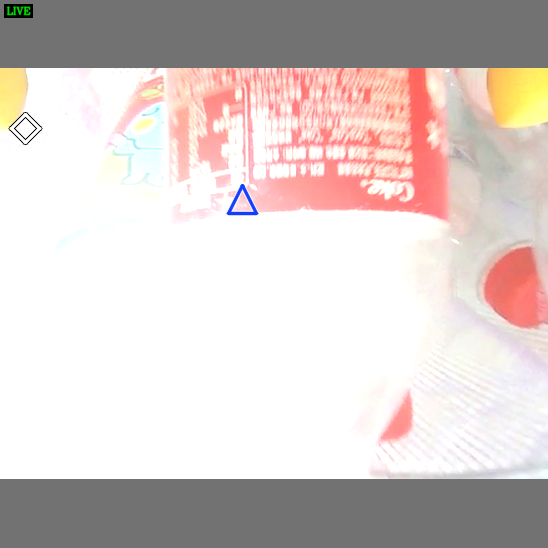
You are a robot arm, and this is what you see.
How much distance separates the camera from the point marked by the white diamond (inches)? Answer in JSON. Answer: {"value_in": 6.4}
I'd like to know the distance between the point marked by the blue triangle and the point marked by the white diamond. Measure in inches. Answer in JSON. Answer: {"value_in": 4.4}
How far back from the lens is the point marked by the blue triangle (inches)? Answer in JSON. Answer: {"value_in": 3.6}
